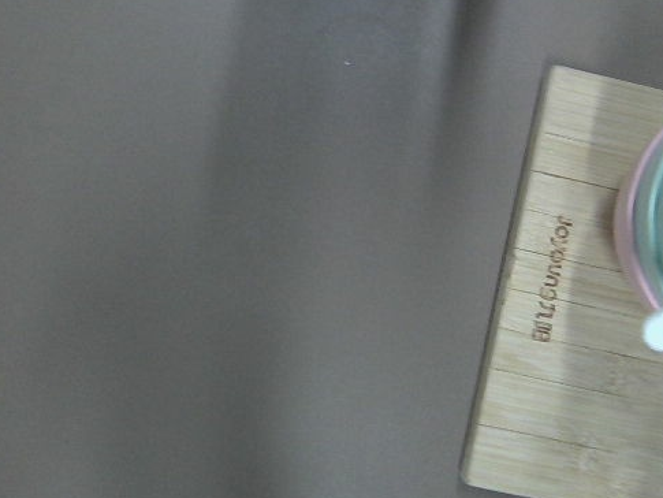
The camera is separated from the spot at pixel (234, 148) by 14.0 inches.
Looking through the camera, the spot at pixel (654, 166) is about 10.8 inches away.
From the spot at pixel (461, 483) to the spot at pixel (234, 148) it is 8.9 inches.
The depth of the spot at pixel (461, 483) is 13.9 inches.
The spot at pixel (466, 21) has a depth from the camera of 14.2 inches.
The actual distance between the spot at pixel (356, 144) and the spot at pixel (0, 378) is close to 9.1 inches.
